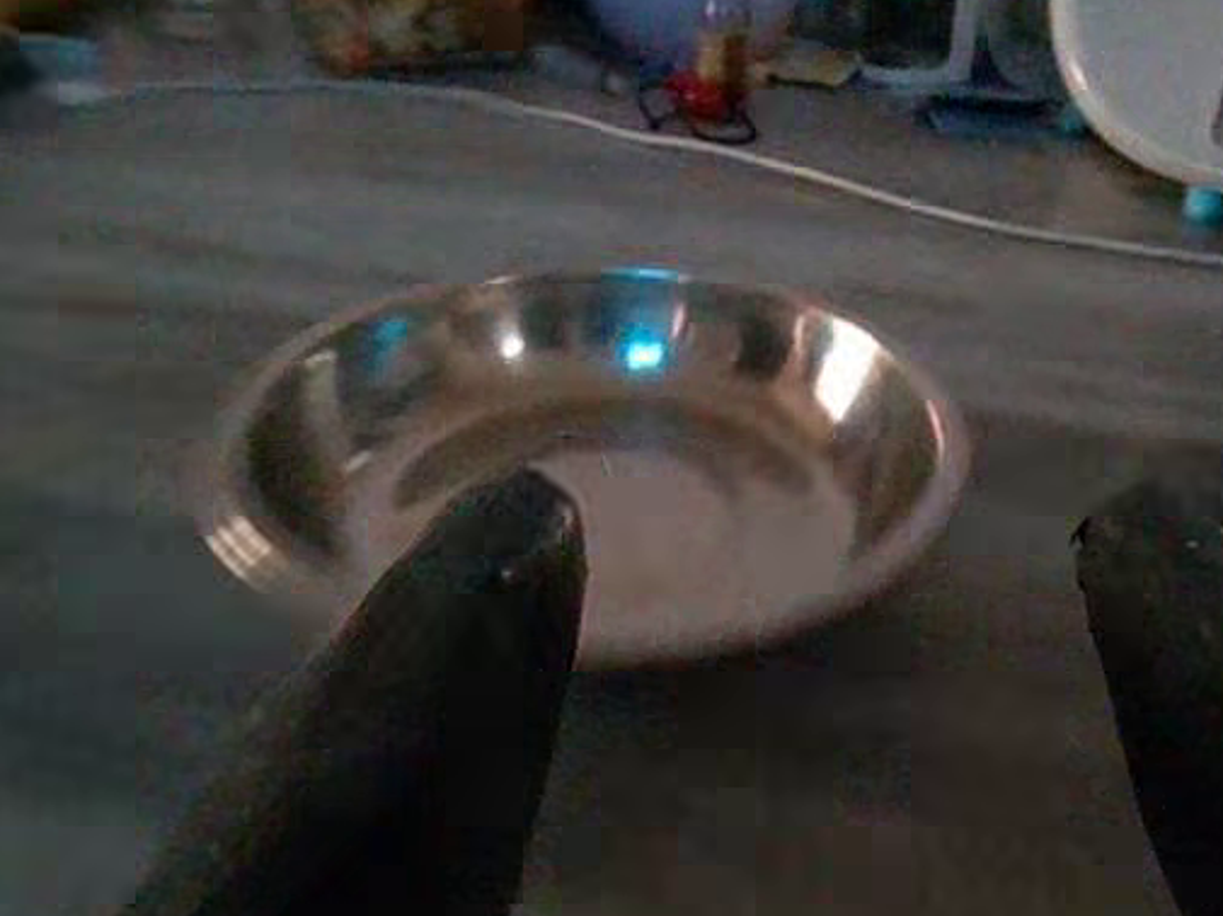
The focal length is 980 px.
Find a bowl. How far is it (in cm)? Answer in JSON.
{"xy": [587, 439], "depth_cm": 22.6}
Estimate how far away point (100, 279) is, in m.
0.286
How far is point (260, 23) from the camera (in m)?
0.582
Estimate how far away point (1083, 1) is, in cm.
39.8
